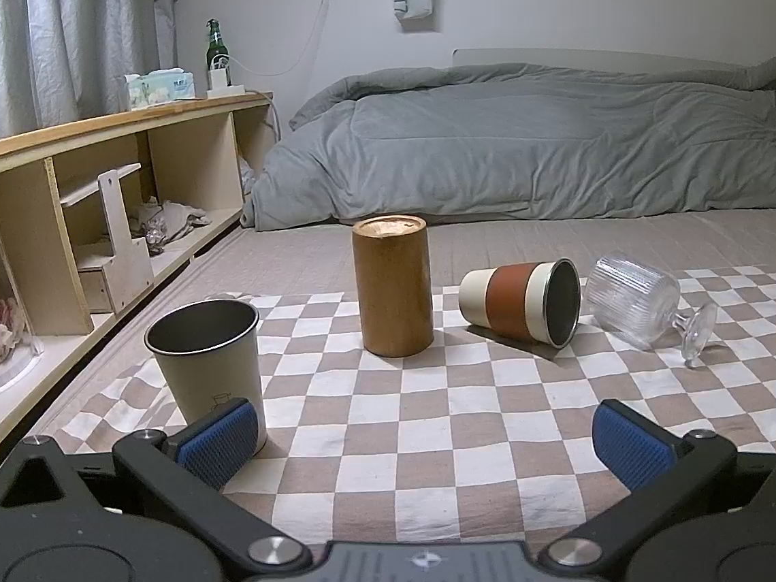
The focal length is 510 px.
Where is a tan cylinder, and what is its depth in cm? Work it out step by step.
Pixel: (390, 244)
Opposite edges: (387, 216), (399, 356)
Span in the image = sqrt((399 - 387)^2 + (356 - 216)^2) = 141 px
True span: about 13.1 cm
Depth = focal length * true span / span in the image = 510 * 13.1 / 141 = 47.4 cm
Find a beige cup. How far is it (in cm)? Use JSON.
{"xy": [526, 302], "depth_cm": 44.8}
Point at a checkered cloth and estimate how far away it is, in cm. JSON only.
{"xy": [461, 440], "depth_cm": 35.6}
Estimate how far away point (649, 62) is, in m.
1.372
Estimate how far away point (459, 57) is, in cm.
139.7
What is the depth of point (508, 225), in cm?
110.8
